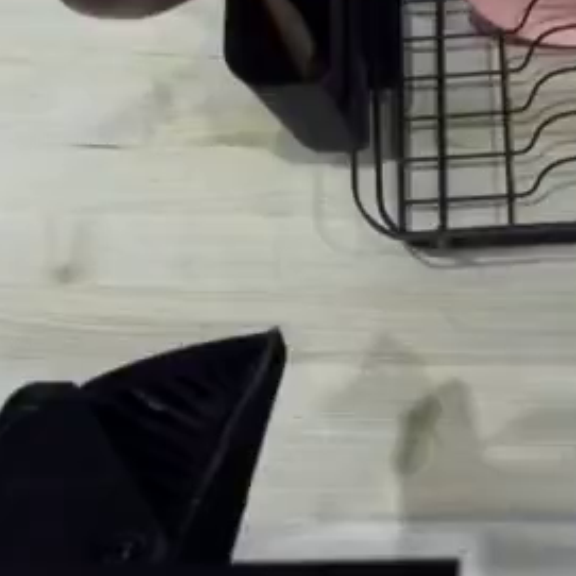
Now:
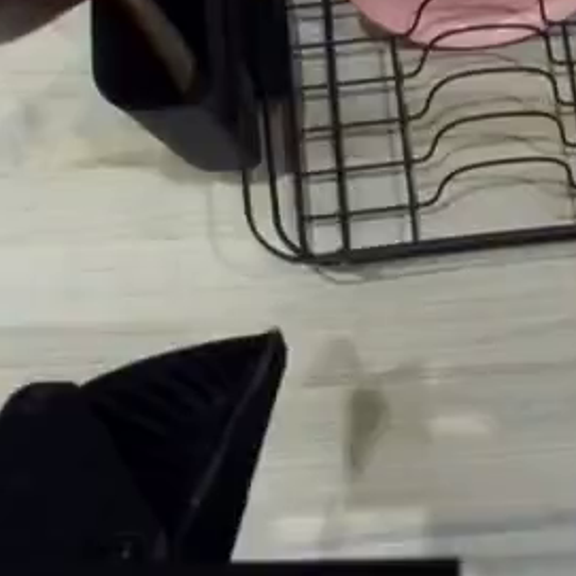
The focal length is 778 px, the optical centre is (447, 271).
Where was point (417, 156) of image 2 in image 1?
[518, 148]
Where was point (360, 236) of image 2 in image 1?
[457, 221]
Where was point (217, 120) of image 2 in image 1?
[332, 99]
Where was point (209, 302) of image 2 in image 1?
[310, 277]
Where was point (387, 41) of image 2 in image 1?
[496, 37]
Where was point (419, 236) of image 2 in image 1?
[513, 224]
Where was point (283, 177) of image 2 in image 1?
[388, 162]
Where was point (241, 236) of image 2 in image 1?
[344, 216]
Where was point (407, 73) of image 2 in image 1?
[512, 68]
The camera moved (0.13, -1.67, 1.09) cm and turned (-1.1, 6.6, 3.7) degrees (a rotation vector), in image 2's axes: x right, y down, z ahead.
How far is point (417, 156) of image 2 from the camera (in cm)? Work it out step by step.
Match in image 1: (518, 148)
Lens distortion: small
Corrected for the turn = (518, 148) rotated by (1.1, -6.6, -3.7) degrees = (420, 132)
Disparity in y = 132 − 156 = -24 px
Pixels from centre = 132 − 271 = -139 px
Depth = (focal length × move down − pixels from centre × move ahead) ÷ disparity = (778 × (-1.67) − (-139) × 1.09) ÷ (-24) = (-1299.26 − (-151.51)) ÷ (-24) = -1147.75 ÷ (-24) = 47.8 cm
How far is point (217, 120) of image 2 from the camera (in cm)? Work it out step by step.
Match in image 1: (332, 99)
Lens distortion: small
Corrected for the turn = (332, 99) rotated by (1.1, -6.6, -3.7) degrees = (226, 90)
Disparity in y = 90 − 120 = -30 px
Pixels from centre = 90 − 271 = -181 px
Depth = (focal length × move down − pixels from centre × move ahead) ÷ disparity = (778 × (-1.67) − (-181) × 1.09) ÷ (-30) = (-1299.26 − (-197.29)) ÷ (-30) = -1101.97 ÷ (-30) = 36.7 cm
